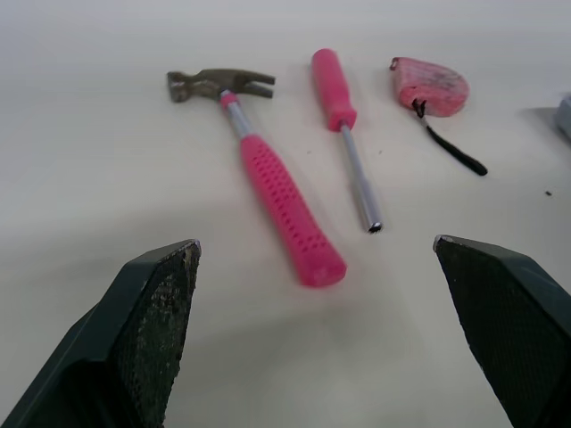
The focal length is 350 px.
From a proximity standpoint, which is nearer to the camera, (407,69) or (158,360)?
(158,360)

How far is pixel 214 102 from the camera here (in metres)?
0.233

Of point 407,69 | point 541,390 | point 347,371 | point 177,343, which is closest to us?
point 541,390

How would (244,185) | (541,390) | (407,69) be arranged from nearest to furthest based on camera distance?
1. (541,390)
2. (244,185)
3. (407,69)

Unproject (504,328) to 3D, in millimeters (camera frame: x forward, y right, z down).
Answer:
(72, 45, 23)

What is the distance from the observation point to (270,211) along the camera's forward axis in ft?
0.572

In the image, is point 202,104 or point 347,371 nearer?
point 347,371

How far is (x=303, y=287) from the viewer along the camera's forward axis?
157 mm

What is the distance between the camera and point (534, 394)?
0.064m

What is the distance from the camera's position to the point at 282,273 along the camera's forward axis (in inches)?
6.32

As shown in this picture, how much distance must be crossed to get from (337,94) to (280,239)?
0.120m

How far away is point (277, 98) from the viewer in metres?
0.247

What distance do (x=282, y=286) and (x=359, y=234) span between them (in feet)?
0.169

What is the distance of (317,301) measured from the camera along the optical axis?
0.153m

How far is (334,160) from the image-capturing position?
0.703 ft

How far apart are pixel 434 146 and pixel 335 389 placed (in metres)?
0.183

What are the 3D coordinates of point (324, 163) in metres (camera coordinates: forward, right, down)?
(0.211, 0.021, -0.032)

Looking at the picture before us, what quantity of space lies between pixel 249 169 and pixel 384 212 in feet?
0.254

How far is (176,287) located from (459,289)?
7.2 cm

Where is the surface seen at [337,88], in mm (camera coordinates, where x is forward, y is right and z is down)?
(240, 34, -88)

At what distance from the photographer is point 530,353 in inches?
2.54

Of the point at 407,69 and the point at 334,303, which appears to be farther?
the point at 407,69

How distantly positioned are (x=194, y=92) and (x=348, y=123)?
0.103 meters
